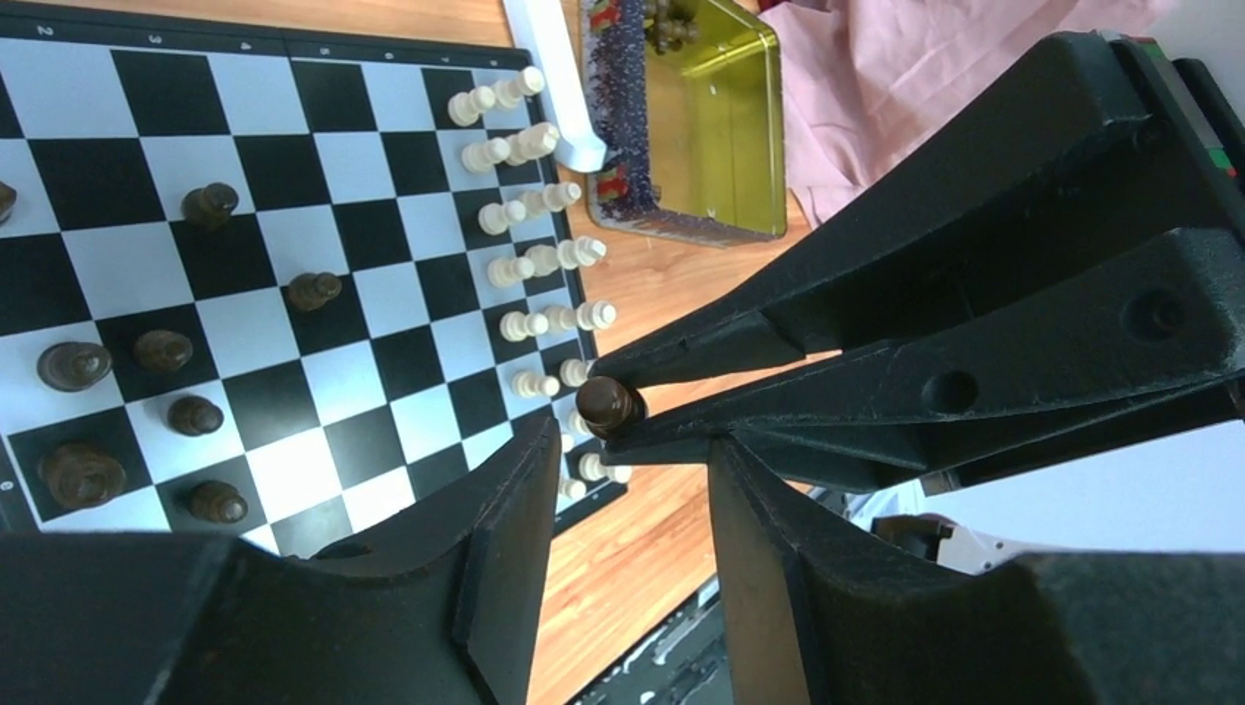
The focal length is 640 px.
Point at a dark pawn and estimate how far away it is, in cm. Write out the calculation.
Location: (75, 363)
Endpoints: (37, 367), (110, 367)
Size in pixels = 110 - 37 = 73 px
Real size ≈ 2.4 cm
Distance = focal length × real size / size in pixels = 640 × 2.4 / 73 = 21.0 cm
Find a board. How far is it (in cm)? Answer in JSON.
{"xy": [157, 106], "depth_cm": 23.9}
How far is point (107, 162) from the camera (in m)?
0.227
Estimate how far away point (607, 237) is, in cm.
43.7
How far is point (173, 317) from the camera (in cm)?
24.0
